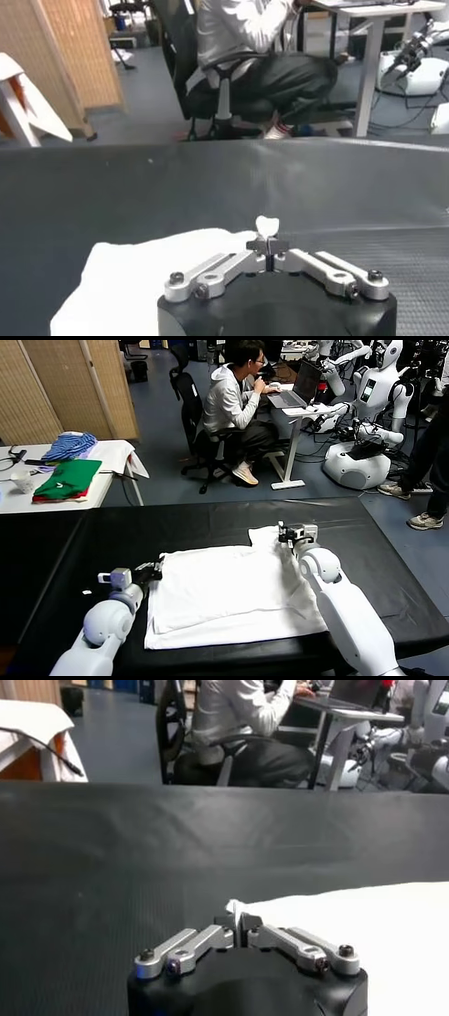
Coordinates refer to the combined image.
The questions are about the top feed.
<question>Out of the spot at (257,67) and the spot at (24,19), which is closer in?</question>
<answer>spot at (257,67)</answer>
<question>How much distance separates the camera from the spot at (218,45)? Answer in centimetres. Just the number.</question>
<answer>129</answer>
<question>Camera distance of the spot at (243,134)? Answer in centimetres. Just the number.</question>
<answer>147</answer>
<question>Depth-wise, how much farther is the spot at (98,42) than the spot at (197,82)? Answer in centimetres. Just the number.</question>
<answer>69</answer>
